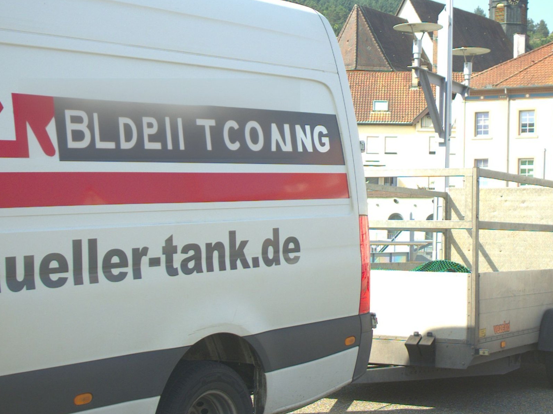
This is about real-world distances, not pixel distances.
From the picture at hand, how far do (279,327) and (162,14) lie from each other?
1.70 metres

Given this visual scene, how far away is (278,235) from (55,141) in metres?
1.55

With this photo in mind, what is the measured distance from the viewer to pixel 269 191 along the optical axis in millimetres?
6149

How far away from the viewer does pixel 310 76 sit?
21.6ft

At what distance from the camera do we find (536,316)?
9524 millimetres

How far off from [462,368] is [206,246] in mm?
3413

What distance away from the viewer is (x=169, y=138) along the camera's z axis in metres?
5.58

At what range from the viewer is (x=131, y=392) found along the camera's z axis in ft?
17.4

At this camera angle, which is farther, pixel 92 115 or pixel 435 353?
pixel 435 353

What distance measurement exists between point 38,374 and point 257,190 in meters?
1.69

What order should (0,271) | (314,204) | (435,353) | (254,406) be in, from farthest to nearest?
(435,353), (314,204), (254,406), (0,271)

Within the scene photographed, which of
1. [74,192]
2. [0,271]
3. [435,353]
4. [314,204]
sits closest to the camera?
[0,271]

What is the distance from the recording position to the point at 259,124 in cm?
614

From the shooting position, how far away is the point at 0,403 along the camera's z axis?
4680 mm

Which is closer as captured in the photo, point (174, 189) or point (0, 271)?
point (0, 271)

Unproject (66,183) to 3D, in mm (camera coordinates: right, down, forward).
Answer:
(-890, -100, 5043)

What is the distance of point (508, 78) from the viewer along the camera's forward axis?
74263 mm

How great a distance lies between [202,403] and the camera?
5.64m

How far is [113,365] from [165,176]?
2.99 feet

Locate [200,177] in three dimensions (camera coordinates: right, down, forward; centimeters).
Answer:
(-36, -14, 576)

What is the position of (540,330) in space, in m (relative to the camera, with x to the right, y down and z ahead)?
(2.11, 0.98, 9.55)

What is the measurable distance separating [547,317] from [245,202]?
4.49 meters

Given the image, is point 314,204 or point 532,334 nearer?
point 314,204
